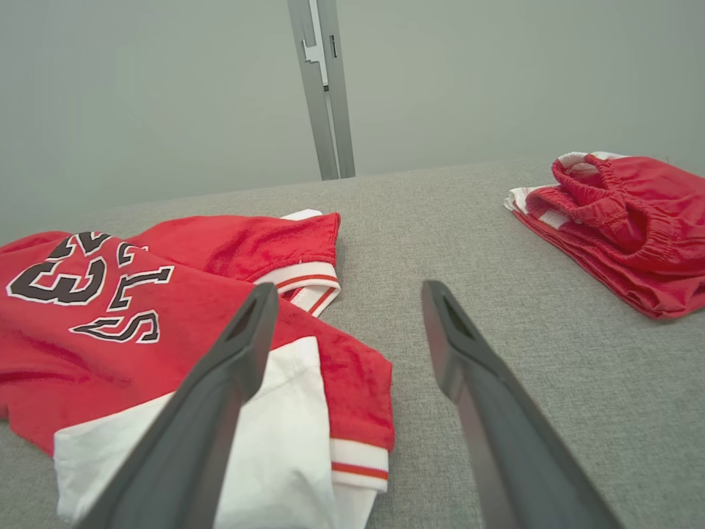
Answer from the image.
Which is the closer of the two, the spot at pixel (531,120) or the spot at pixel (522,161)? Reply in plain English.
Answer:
Comparing how far the spot at pixel (531,120) and the spot at pixel (522,161) are from the camera, the nearer is the spot at pixel (522,161).
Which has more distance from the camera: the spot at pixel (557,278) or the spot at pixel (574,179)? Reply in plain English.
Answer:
In terms of distance to the camera, between the spot at pixel (574,179) and the spot at pixel (557,278) the larger belongs to the spot at pixel (574,179).
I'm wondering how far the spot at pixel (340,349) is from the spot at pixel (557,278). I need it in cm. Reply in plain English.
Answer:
The vector from the spot at pixel (557,278) to the spot at pixel (340,349) has a length of 17.3 centimetres.
